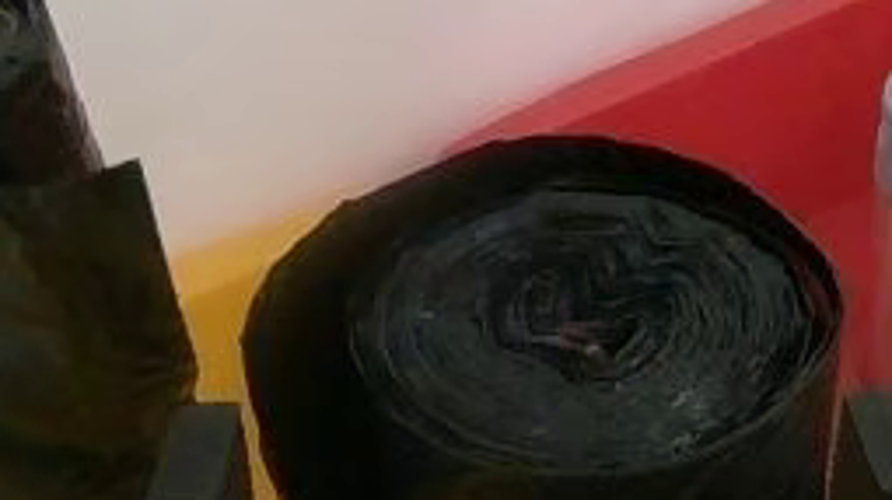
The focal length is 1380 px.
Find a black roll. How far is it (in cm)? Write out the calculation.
Pixel: (547, 361)
Endpoints: (265, 444), (828, 434)
Apparent span = √((828 − 265)² + (444 − 434)²) = 563 px
Real span ≈ 5.3 cm
Depth = focal length × real span ÷ apparent span = 1380 × 5.3 ÷ 563 = 13.0 cm
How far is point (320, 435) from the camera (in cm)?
13.1
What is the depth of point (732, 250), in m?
0.132
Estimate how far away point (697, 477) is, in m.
0.113
